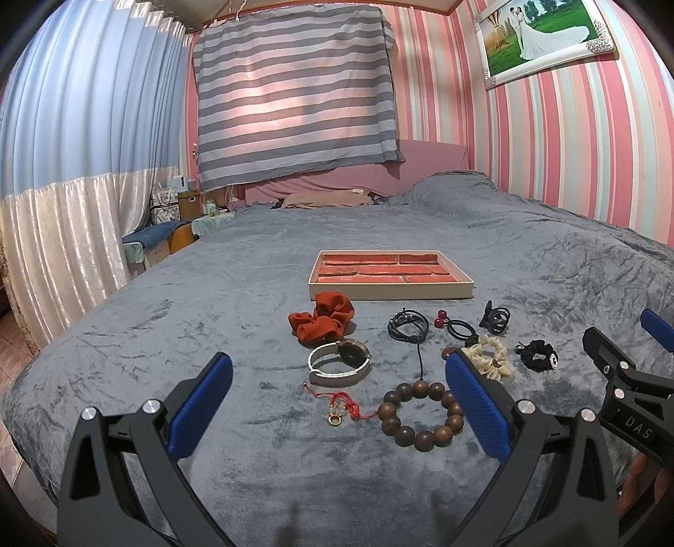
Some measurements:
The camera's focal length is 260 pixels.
- How far would I have to move to get from the spot at (300,143) to the spot at (256,198) in a straight line in cm?
- Straight line: 59 cm.
- What depth would a depth sensor at the camera report for the spot at (158,367) in cm?
- 30 cm.
- Is the spot at (316,362) nearer the camera than the spot at (167,173), or is it the reverse?
- That's the spot at (316,362).
- Need depth of the spot at (300,143) from the camera. Measure in cm.
- About 191 cm from the camera.
- Depth reading at the spot at (423,107) in cm?
- Approximately 191 cm.
- please estimate depth for the spot at (256,198)
Measure in cm.
- About 207 cm from the camera.
- Next, the distance between the spot at (167,173) and the spot at (423,107). Measure in cm.
- Close to 250 cm.
